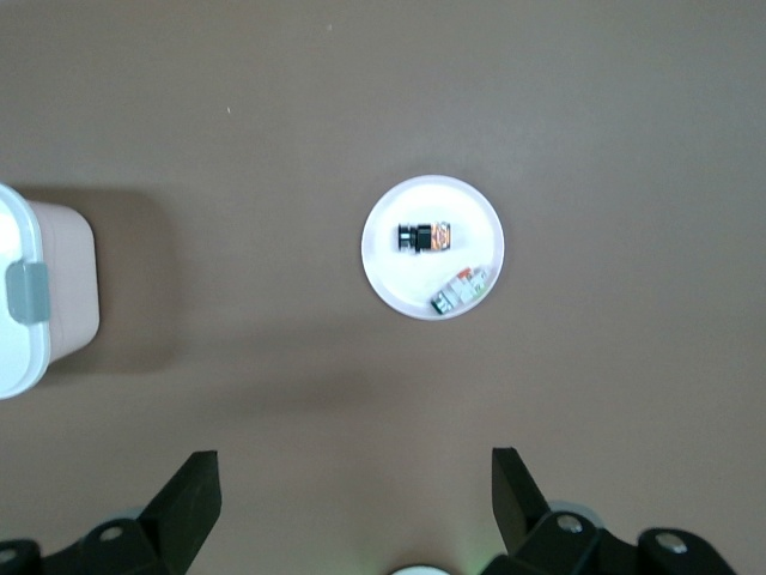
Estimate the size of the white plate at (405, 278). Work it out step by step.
Physical size ≈ 18.7 cm
Edge pixels: (432, 175), (432, 319)
Apparent size = 319 - 175 = 144 px
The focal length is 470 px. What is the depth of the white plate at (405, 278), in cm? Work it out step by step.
Distance = focal length * physical size / apparent size = 470 * 18.7 / 144 = 61.0 cm
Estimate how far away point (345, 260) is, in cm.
62.5
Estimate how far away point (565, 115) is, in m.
0.591
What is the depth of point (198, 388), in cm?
65.5
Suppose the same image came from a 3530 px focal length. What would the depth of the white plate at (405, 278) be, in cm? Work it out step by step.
Distance = focal length * physical size / apparent size = 3530 * 18.7 / 144 = 458.4 cm
